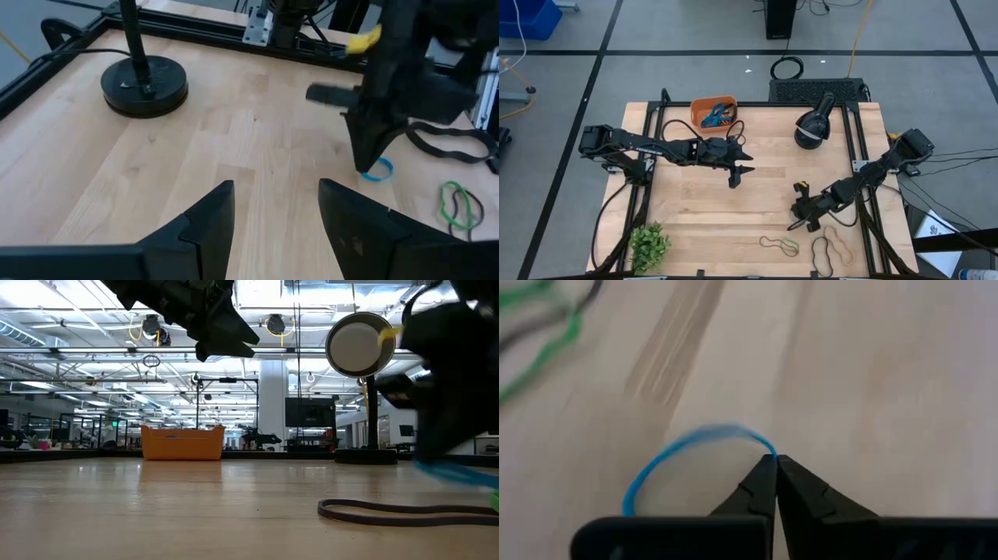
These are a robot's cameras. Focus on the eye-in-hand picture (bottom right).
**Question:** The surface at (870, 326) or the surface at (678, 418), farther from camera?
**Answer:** The surface at (870, 326).

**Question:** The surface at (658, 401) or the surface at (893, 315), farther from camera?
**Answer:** The surface at (893, 315).

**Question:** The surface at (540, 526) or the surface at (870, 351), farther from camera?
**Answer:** The surface at (870, 351).

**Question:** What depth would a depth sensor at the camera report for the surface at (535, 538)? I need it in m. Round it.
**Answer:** ~0.10 meters.

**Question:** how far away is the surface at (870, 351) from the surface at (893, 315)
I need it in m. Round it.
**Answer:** ~0.03 meters.

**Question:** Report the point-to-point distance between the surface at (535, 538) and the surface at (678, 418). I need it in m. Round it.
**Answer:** ~0.07 meters.

